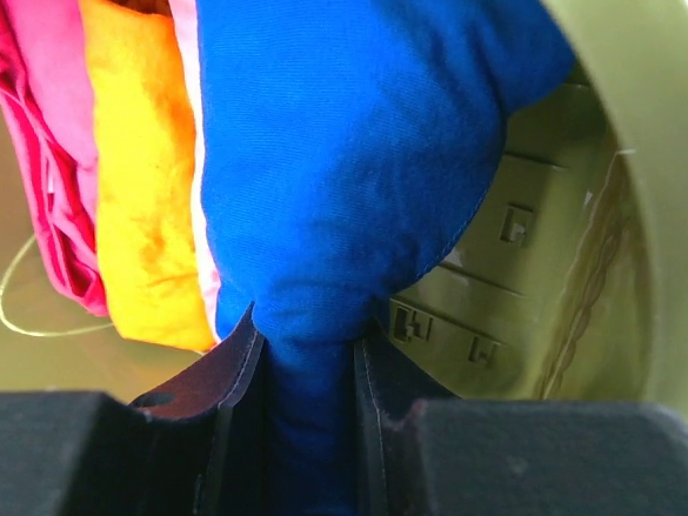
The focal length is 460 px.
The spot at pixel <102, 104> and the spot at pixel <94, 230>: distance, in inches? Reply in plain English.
The estimated distance from the spot at pixel <94, 230> to the spot at pixel <102, 104> is 5.1 inches.
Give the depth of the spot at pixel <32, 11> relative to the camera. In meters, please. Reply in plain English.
The camera sees the spot at pixel <32, 11> at a depth of 0.238 meters.
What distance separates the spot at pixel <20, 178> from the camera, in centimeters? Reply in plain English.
The camera sees the spot at pixel <20, 178> at a depth of 33.0 centimeters.
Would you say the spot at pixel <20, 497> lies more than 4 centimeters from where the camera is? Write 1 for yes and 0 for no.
0
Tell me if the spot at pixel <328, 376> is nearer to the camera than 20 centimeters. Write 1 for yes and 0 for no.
1
